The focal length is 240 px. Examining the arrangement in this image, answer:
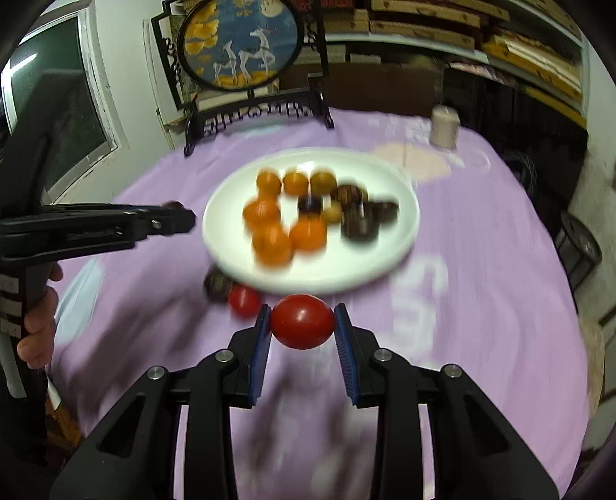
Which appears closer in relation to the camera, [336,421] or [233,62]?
[336,421]

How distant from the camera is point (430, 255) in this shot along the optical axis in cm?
23.2

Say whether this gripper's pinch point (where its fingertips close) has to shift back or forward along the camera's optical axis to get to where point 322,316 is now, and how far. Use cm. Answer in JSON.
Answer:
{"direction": "back", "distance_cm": 1.9}

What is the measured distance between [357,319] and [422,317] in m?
0.060

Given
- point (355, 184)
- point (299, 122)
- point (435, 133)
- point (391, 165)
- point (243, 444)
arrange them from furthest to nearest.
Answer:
point (299, 122)
point (435, 133)
point (391, 165)
point (355, 184)
point (243, 444)

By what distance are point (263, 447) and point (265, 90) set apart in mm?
1420

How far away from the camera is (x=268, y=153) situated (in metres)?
0.440

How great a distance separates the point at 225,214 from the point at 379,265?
0.202 metres

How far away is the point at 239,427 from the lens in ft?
0.465

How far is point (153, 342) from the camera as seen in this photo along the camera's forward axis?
19.3cm

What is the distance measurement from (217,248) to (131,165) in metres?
1.361

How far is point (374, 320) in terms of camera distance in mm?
196

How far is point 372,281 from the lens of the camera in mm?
225

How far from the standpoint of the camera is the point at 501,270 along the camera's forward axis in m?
0.202

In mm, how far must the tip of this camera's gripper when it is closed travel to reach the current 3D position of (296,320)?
23

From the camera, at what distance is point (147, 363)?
17.7 cm

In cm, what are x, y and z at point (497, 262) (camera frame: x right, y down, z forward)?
(22.5, 1.4, 21.0)

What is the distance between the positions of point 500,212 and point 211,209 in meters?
0.411

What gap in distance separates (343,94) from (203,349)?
125.4 centimetres

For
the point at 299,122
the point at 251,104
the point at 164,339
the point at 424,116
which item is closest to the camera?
the point at 164,339

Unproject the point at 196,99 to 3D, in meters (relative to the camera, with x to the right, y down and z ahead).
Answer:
(-0.716, -1.009, 1.211)

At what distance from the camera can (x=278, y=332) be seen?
110mm

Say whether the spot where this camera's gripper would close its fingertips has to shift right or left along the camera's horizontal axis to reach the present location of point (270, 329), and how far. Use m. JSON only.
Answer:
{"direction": "left", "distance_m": 0.018}

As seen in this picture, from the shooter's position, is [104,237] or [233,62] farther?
[233,62]

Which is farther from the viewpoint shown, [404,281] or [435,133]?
[435,133]

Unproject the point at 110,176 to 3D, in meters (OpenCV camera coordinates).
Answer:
(-1.113, -0.430, 0.964)

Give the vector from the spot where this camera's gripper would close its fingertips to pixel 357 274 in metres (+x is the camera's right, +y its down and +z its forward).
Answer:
(0.042, -0.018, 0.062)
